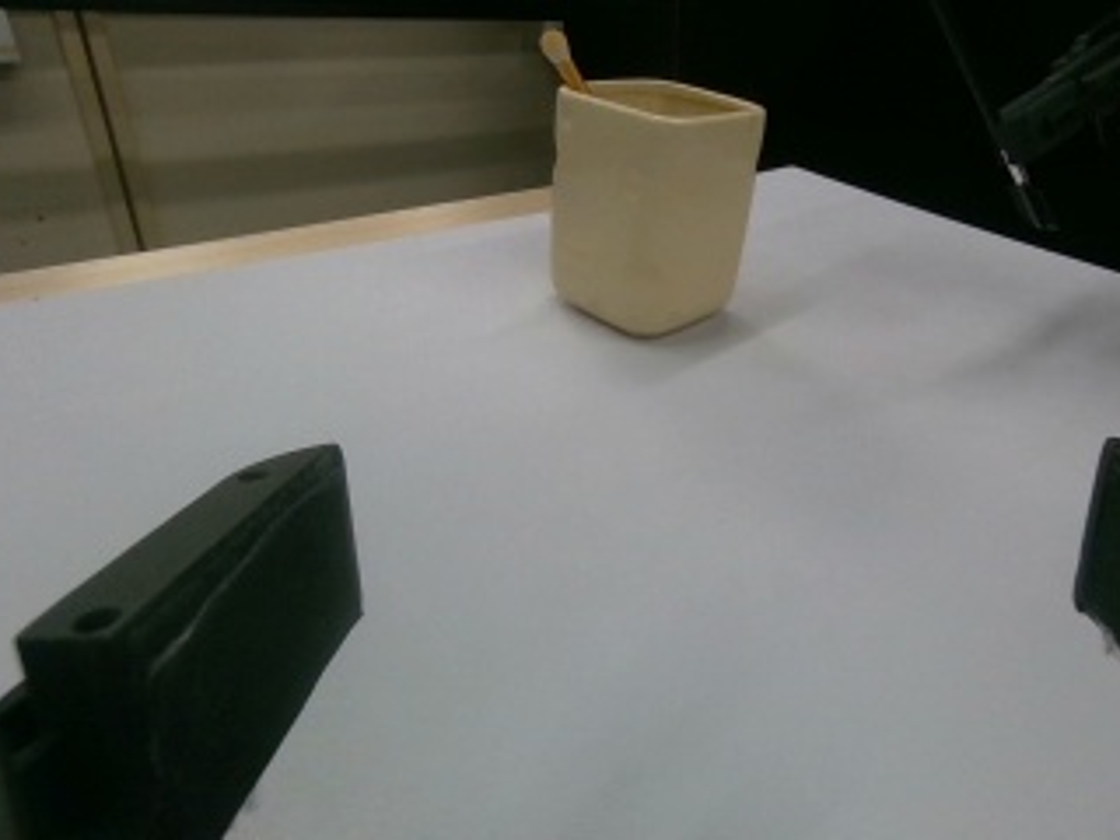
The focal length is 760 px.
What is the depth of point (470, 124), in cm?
170.2
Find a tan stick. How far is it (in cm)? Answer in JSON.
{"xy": [558, 57], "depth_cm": 35.1}
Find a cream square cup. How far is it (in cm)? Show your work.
Pixel: (652, 201)
Edges: (555, 203), (748, 213)
Apparent size = √((748 - 555)² + (213 - 203)²) = 193 px
Actual size ≈ 9.6 cm
Depth = focal length · actual size / apparent size = 760 · 9.6 / 193 = 37.8 cm
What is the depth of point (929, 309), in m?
0.466
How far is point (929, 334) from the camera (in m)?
0.433
